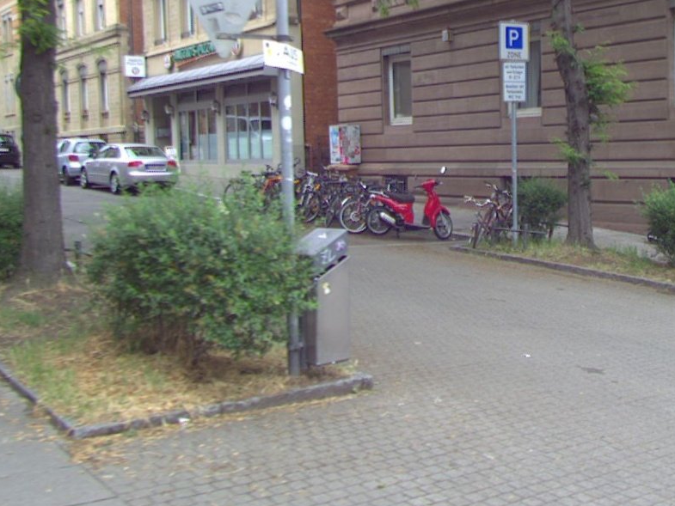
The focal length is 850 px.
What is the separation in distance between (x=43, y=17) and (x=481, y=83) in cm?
1286

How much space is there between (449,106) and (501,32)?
25.3ft

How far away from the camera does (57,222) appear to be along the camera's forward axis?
8.43 meters

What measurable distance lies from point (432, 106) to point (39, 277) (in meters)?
14.1

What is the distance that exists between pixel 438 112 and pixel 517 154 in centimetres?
288

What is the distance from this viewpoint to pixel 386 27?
22031 mm

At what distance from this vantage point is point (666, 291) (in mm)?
10338

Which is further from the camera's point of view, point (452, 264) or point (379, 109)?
point (379, 109)

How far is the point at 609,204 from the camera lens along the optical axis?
54.4 feet

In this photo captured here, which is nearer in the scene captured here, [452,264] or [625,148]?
[452,264]

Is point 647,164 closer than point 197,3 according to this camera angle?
No

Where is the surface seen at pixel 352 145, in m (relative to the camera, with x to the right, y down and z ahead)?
(0.44, -2.83, 23.38)

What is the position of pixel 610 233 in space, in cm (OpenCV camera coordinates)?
(516, -35, 1568)

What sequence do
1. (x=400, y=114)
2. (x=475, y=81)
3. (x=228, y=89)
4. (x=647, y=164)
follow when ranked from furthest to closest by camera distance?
(x=228, y=89) → (x=400, y=114) → (x=475, y=81) → (x=647, y=164)

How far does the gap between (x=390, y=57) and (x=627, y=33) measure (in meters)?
7.84

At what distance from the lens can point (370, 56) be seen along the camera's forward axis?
74.9 feet

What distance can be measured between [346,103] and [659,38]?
10321mm

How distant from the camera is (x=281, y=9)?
5.47 metres

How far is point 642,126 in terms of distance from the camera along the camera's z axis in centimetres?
1588

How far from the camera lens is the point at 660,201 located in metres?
11.6

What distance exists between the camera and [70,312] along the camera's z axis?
7.62 metres

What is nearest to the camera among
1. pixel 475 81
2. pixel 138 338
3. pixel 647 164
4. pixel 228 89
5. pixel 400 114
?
pixel 138 338

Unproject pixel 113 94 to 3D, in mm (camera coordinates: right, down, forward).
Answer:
(-9825, -6789, 38651)
